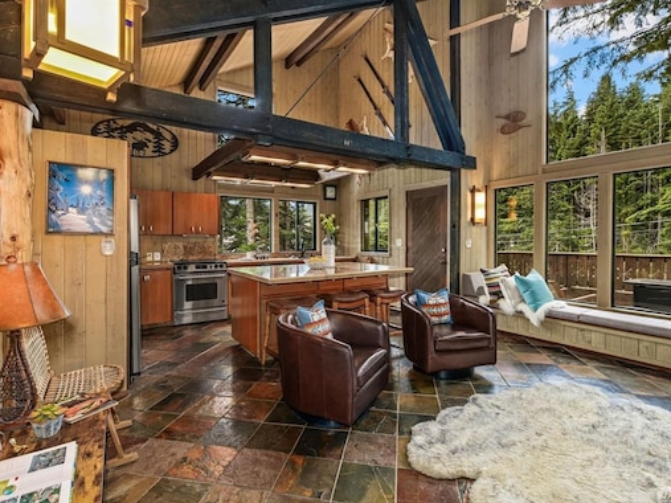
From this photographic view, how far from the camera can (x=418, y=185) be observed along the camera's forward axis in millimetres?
6571

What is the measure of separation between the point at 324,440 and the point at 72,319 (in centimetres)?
218

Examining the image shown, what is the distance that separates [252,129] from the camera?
3.21m

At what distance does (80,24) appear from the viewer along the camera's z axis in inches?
57.9

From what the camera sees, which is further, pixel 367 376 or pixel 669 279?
pixel 669 279

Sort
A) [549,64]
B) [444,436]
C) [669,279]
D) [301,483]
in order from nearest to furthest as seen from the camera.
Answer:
[301,483], [444,436], [669,279], [549,64]

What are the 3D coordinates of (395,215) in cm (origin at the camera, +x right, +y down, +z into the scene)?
(121, -75, 710)

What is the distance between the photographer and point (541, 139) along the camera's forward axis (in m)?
5.27

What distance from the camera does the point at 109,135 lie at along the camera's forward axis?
500 cm

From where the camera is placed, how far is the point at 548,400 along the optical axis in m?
2.96

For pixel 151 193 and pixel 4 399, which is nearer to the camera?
pixel 4 399

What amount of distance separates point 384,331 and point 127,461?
6.61ft

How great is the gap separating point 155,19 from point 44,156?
1334 millimetres

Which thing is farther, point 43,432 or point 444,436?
point 444,436

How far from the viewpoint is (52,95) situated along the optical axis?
2401 millimetres

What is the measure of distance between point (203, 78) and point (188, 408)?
520cm

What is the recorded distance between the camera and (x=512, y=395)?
3.09 meters

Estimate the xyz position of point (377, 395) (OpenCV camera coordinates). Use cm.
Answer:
(36, 120, 300)

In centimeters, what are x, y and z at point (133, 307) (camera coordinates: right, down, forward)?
(-199, 55, 351)

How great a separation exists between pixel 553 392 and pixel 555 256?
2856 mm

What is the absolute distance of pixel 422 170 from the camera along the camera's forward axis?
254 inches

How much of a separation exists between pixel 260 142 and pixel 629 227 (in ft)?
15.5

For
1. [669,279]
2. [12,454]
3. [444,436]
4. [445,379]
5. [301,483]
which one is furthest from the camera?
[669,279]
